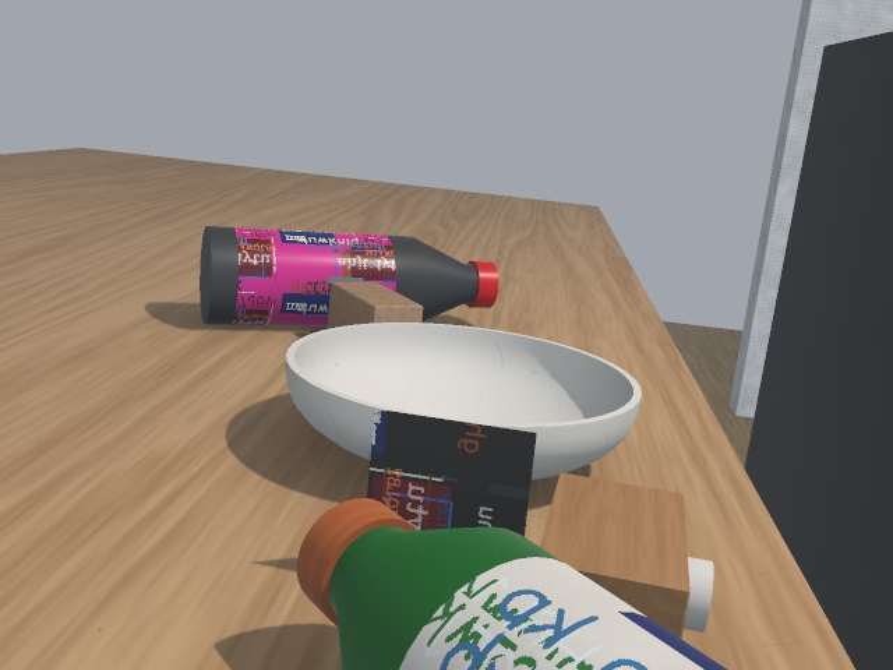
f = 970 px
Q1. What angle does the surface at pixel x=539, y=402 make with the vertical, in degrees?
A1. About 56 degrees

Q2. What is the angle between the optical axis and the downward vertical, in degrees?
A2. About 76 degrees

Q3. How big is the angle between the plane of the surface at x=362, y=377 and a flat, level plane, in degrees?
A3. About 41 degrees

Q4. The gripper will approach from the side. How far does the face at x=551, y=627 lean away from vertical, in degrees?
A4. About 73 degrees

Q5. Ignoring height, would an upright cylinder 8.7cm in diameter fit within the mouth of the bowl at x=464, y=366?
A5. Yes

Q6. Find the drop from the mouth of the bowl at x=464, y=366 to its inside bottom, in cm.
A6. About 3.5cm

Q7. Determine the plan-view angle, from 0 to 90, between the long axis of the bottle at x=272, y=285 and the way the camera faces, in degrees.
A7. About 69 degrees

